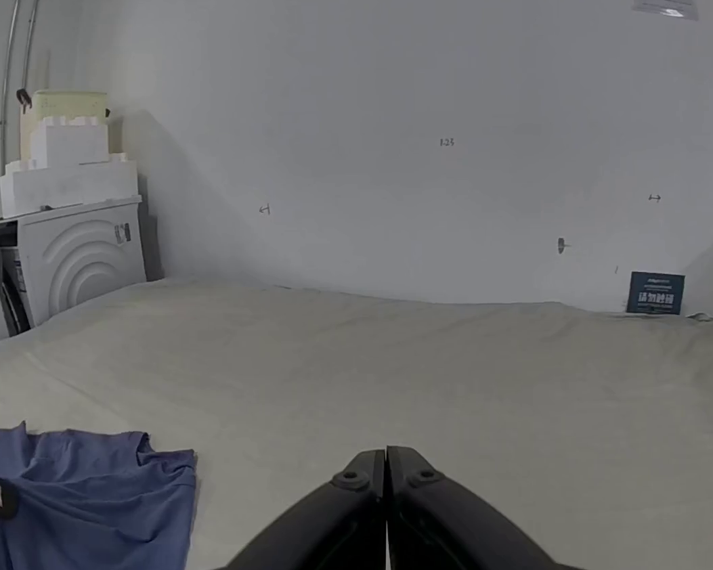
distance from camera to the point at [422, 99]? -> 103.0 centimeters
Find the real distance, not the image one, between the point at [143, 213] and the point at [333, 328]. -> 127.3 centimeters
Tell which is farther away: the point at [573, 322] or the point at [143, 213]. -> The point at [143, 213]
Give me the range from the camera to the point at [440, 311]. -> 98.8 centimeters
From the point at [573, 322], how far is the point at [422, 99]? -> 75.0 centimeters
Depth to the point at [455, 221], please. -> 108.5 centimeters
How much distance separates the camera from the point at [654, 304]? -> 89.3 centimeters
